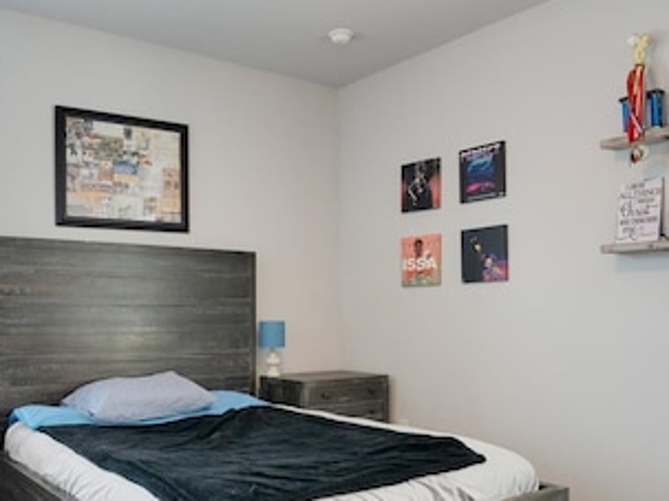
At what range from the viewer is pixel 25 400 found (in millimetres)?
3344

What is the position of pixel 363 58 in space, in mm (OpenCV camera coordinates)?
(158, -1171, 4533)

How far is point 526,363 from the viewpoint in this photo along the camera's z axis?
12.4 ft

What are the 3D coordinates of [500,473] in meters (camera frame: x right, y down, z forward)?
(0.59, 0.81, 2.53)

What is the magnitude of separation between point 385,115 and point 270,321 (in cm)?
153

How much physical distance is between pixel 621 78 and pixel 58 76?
9.33 ft

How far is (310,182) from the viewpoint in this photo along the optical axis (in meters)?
4.88

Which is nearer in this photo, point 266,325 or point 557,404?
point 557,404

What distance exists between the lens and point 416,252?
4.42 m

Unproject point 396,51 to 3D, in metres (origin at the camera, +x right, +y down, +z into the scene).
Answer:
(0.35, -1.18, 4.44)

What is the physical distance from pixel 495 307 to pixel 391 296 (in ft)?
2.59

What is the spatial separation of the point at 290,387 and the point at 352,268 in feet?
3.61

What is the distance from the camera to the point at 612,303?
347 centimetres

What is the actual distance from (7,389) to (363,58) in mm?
2862

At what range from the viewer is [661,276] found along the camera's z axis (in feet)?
10.9

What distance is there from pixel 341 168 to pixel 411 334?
133cm

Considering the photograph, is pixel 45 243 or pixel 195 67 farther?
pixel 195 67

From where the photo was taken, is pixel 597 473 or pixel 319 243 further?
pixel 319 243

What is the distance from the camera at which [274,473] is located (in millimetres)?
2202

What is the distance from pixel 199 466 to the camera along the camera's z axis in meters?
2.29

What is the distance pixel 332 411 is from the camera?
4.20 m
